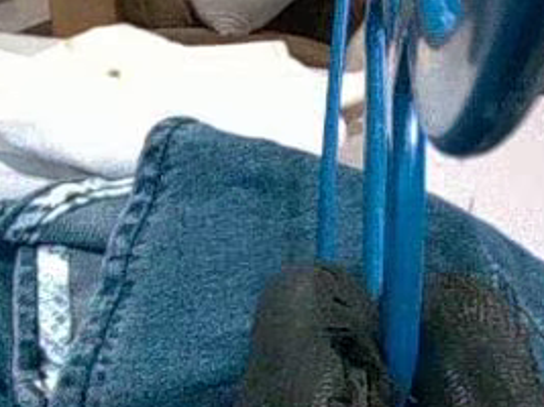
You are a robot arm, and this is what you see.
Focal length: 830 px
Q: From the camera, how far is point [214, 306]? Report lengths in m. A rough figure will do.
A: About 0.21 metres.
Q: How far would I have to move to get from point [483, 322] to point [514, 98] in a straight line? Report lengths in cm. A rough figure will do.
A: About 3 centimetres.
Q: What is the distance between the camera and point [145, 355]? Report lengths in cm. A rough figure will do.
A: About 20 centimetres.
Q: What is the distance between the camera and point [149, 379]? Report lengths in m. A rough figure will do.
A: About 0.19 metres.
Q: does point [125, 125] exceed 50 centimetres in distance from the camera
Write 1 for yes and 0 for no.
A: 0
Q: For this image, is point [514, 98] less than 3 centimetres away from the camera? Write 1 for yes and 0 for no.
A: 0
